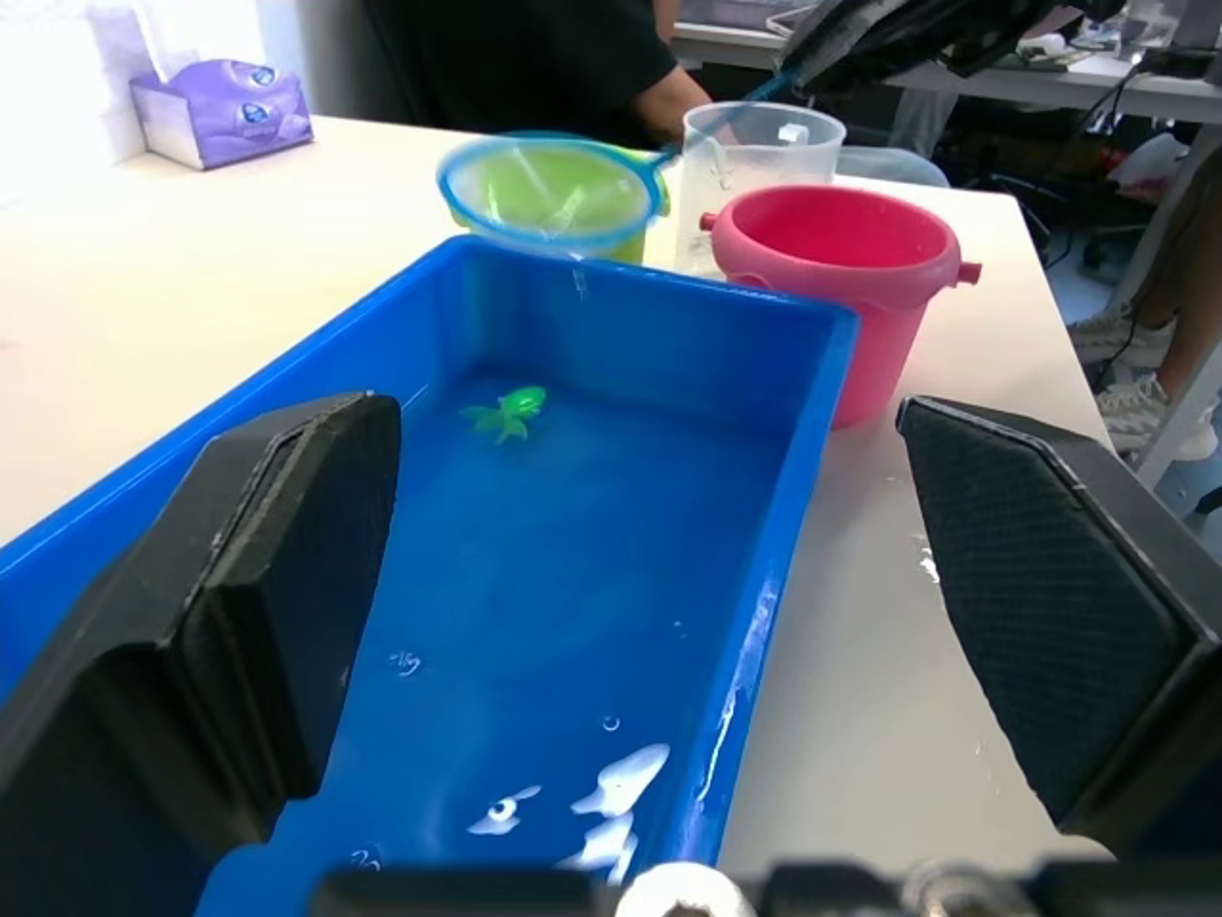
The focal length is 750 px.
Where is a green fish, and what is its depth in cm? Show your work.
Pixel: (520, 405)
Edge pixels: (475, 431), (541, 406)
Span in the image = √((541 - 475)² + (431 - 406)²) = 71 px
Actual span ≈ 3.4 cm
Depth = focal length · actual span / span in the image = 750 · 3.4 / 71 = 35.9 cm
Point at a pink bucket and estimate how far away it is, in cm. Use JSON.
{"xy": [871, 253], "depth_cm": 38.9}
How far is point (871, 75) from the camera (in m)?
0.316
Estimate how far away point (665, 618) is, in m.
0.265
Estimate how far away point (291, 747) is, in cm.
6.7
